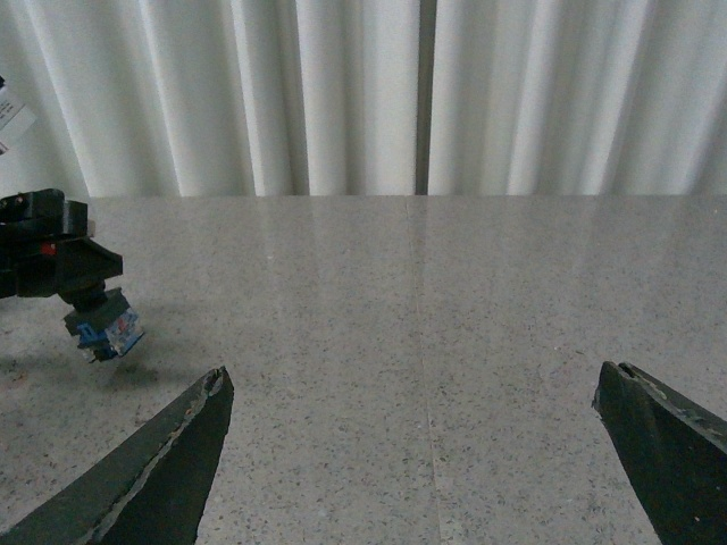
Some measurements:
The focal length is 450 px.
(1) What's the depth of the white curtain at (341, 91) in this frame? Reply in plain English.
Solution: The white curtain at (341, 91) appears at a camera distance of 614 millimeters.
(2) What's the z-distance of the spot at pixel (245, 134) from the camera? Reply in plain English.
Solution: Seen from the camera, the spot at pixel (245, 134) lies at a depth of 667 millimeters.
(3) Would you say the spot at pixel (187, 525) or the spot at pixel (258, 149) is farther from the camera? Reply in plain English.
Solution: Ranking the spot at pixel (187, 525) and the spot at pixel (258, 149) by depth, the farther comes out as the spot at pixel (258, 149).
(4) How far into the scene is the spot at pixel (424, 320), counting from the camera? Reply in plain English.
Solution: The photo places the spot at pixel (424, 320) at a depth of 392 millimeters.
